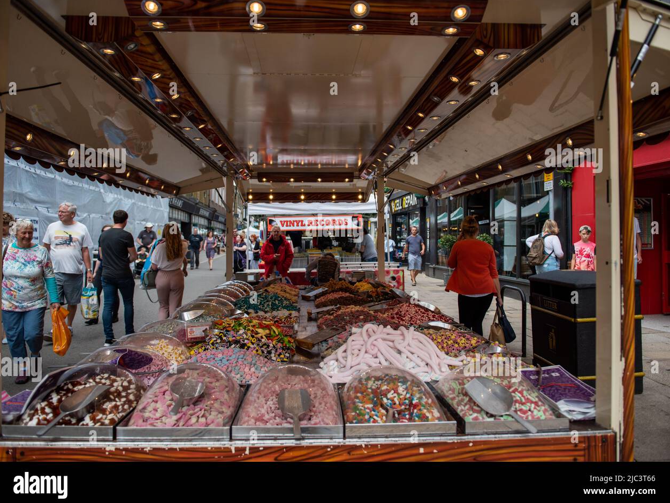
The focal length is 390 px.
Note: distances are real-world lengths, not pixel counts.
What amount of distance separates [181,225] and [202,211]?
2.54 m

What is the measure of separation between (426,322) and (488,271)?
183 cm

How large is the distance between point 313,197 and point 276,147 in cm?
363

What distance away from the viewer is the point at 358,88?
3.64m

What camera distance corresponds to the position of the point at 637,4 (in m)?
1.74

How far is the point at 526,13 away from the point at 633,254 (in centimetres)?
158

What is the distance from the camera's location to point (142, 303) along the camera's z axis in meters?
10.2

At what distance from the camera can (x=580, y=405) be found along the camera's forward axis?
188cm

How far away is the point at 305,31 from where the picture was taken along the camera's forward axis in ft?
6.44

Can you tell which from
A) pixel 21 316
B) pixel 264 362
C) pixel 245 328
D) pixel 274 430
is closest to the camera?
pixel 274 430

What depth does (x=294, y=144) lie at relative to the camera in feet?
18.8

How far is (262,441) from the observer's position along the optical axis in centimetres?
163

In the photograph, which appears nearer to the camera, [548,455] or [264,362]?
[548,455]

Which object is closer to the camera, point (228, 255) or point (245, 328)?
point (245, 328)

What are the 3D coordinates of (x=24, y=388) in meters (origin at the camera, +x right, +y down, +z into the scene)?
(-3.47, 1.53, 4.36)

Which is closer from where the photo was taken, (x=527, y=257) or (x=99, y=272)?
(x=99, y=272)

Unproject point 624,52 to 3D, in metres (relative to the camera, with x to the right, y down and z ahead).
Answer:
(1.23, -0.84, 1.66)

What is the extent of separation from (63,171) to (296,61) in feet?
9.60

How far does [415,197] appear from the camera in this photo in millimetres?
20064

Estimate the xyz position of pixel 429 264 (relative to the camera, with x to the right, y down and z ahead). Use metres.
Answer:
(4.42, 0.60, 18.19)

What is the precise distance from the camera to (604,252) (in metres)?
1.67

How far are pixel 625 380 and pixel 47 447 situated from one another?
2428mm

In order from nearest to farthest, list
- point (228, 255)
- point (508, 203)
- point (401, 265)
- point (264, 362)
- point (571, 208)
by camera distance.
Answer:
point (264, 362) → point (228, 255) → point (571, 208) → point (508, 203) → point (401, 265)
